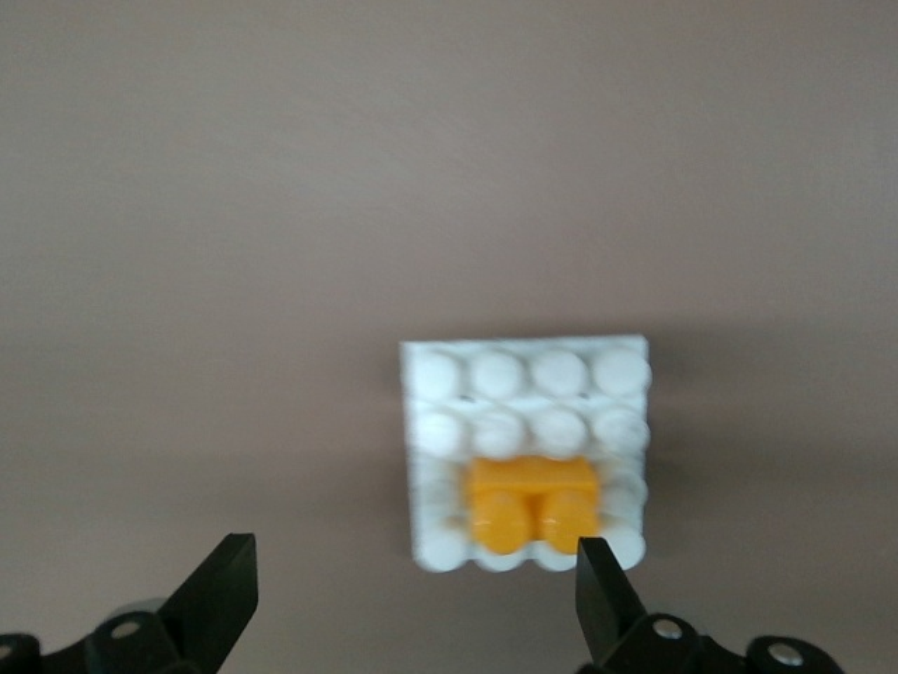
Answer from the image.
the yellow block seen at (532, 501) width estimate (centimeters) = 4
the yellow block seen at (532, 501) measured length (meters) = 0.06
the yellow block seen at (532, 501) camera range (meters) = 0.26
